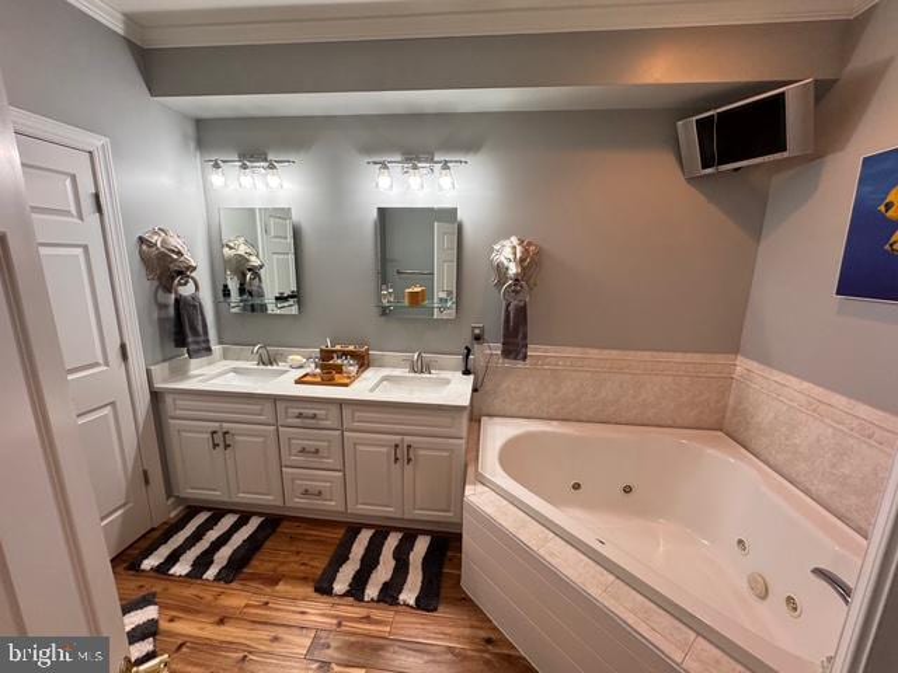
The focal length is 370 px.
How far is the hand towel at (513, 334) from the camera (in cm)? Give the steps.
Edge pixels: (516, 300), (514, 361)
Physical size: about 36.3 cm
Size in the image = sqrt((516 - 514)^2 + (361 - 300)^2) = 61 px
Depth = focal length * physical size / size in the image = 370 * 36.3 / 61 = 220.2 cm
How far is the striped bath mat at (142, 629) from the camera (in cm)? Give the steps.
Edge pixels: (136, 596), (148, 661)
Physical size: about 28.9 cm
Size in the image = sqrt((148 - 136)^2 + (661 - 596)^2) = 66 px
Depth = focal length * physical size / size in the image = 370 * 28.9 / 66 = 162.0 cm
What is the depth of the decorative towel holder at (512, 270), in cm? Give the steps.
Edge pixels: (512, 235), (512, 296)
Physical size: about 36.3 cm
Size in the image = 296 - 235 = 61 px
Depth = focal length * physical size / size in the image = 370 * 36.3 / 61 = 220.2 cm
